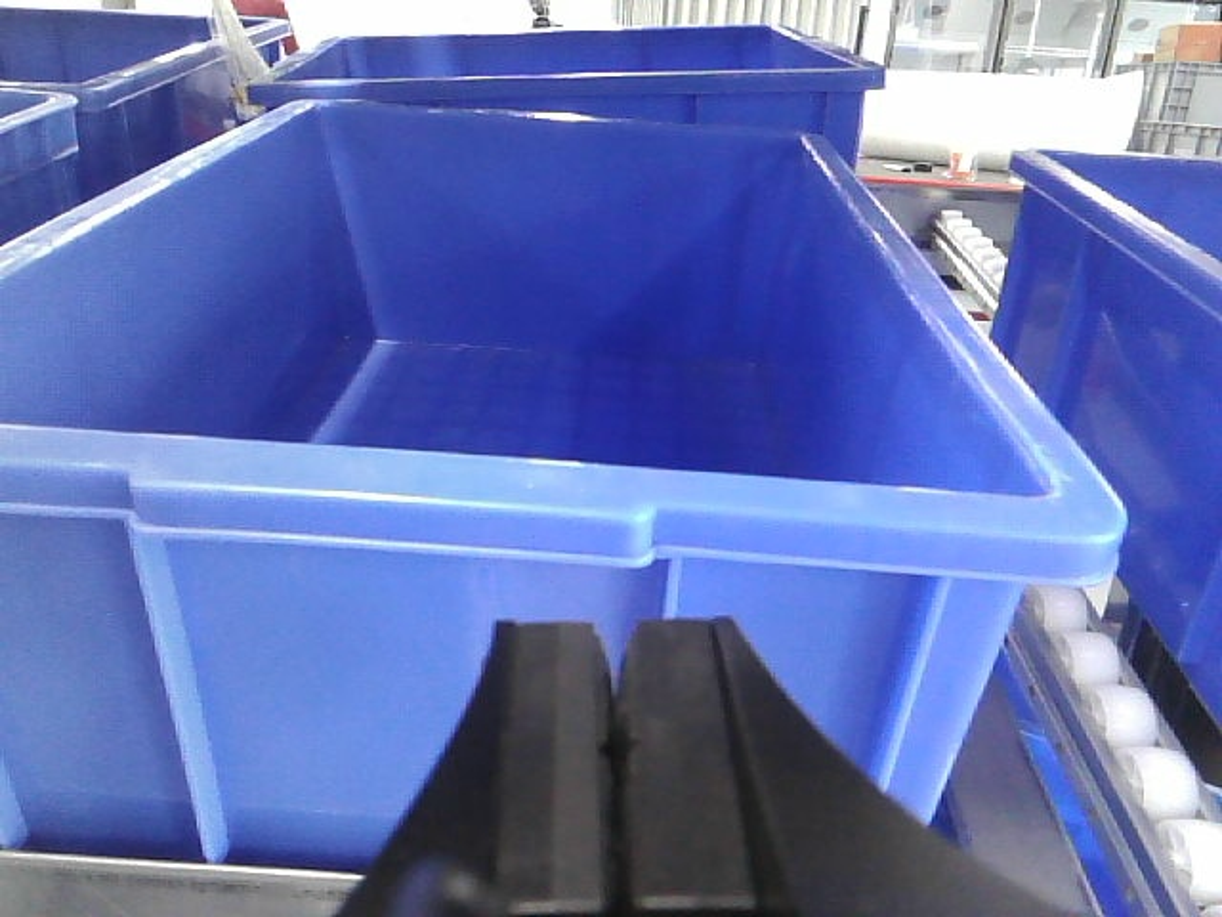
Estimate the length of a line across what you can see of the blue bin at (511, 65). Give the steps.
Real span ≈ 46.5 cm
Edges: (320, 47), (862, 99)
Apparent span = √((862 − 320)² + (99 − 47)²) = 544 px
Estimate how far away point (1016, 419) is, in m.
0.273
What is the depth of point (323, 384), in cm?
62.9
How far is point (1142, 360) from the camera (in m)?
0.486
